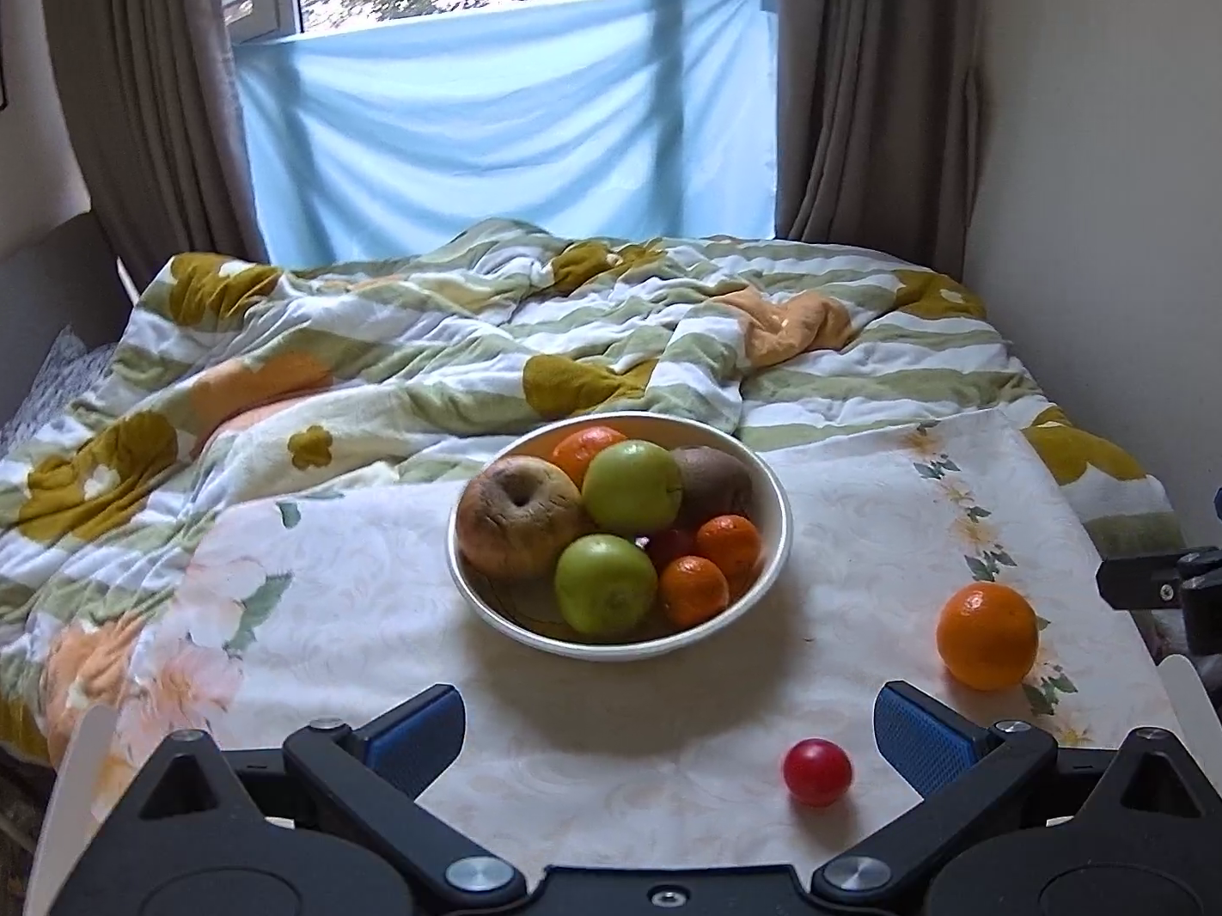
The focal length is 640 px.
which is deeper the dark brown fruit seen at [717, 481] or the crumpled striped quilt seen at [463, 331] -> The crumpled striped quilt sits farther back.
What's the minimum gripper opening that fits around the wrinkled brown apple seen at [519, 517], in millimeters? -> Roughly 71 mm.
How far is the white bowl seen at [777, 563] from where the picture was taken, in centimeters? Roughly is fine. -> It's roughly 33 cm from the lens.
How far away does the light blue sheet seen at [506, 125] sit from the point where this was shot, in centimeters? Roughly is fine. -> It's about 120 cm away.
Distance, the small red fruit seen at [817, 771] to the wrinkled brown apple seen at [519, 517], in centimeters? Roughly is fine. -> The distance is about 19 cm.
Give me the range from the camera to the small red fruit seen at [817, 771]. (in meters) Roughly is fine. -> That's 0.26 m.
